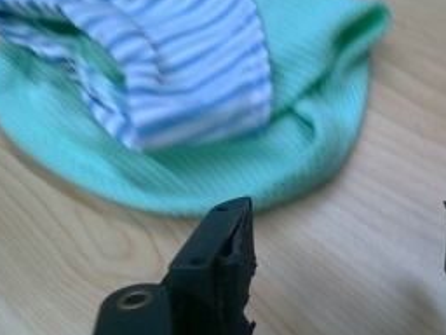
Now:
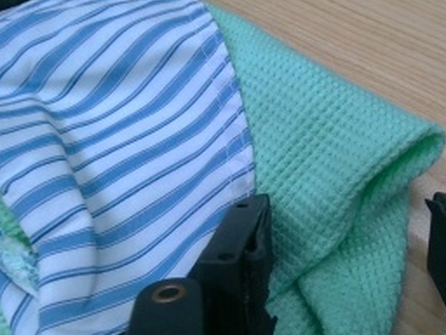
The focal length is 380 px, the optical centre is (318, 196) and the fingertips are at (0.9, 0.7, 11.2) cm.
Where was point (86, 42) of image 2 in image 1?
out of view
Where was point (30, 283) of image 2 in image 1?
[114, 102]
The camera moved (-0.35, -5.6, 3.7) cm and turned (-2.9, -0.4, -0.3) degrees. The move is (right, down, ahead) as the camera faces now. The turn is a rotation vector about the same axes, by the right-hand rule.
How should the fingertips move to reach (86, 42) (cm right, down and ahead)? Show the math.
In image 1: out of view, so can't triangulate
Depth ~ 11.0 cm
Right of the camera = (x - centre x) * depth / focal length = (86 - 318) * 11.0 / 380 = -6.7 cm
Down from the camera = (y - centre y) * depth / focal length = (42 - 196) * 11.0 / 380 = -4.5 cm
From the fingertips = (right, down, depth) - fingertips = (-6.7, -4.5, 11.0) - (0.9, 0.7, 11.2) = (-7.6, -5.2, -0.2) cm
Between the fingers? no
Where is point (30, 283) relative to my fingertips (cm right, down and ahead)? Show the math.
In image 1: (114, 102)
Lens distortion: small
With the camera's turn undone = (114, 102) rotated by (2.9, 0.4, 0.3) degrees = (115, 81)
Parallax in y = 81 - 283 = -202 px
Pixels from centre = 81 - 196 = -115 px
Depth = (focal length * move down - pixels from centre * move ahead) / parallax = (380 * (-5.6) - (-115) * 3.7) / (-202) = (-2128 - (-425.5)) / (-202) = -1702.5 / (-202) = 8.4 cm
Right of the camera = (x - centre x) * depth / focal length = (30 - 318) * 8.4 / 380 = -6.4 cm
Down from the camera = (y - centre y) * depth / focal length = (283 - 196) * 8.4 / 380 = 1.9 cm
From the fingertips = (right, down, depth) - fingertips = (-6.4, 1.9, 8.4) - (0.9, 0.7, 11.2) = (-7.3, 1.2, -2.8) cm
Between the fingers? no
